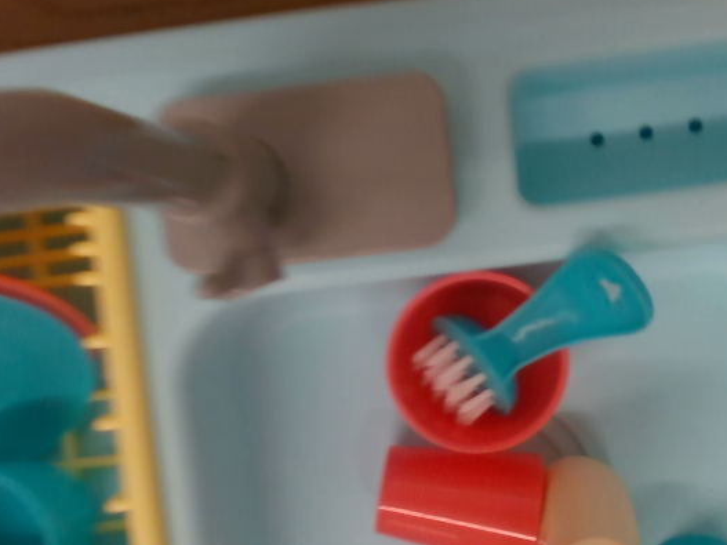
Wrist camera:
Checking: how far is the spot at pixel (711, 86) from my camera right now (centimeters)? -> 27.3 cm.
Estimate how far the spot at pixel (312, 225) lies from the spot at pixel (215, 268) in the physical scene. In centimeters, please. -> 4.2 cm.
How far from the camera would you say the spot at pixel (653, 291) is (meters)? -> 0.295 m.
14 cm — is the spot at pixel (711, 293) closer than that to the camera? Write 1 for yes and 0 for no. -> 0
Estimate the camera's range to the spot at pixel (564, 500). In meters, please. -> 0.264 m.
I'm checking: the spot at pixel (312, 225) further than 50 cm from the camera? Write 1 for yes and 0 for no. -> 0
